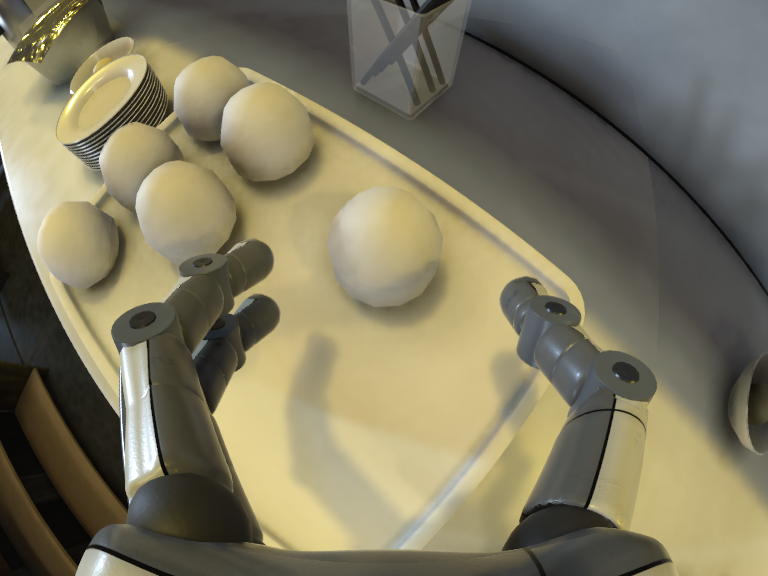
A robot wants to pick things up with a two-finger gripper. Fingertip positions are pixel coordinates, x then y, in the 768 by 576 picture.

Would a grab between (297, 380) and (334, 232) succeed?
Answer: No

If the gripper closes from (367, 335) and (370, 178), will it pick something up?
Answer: Yes

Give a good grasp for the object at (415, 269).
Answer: [[306, 247], [461, 255]]

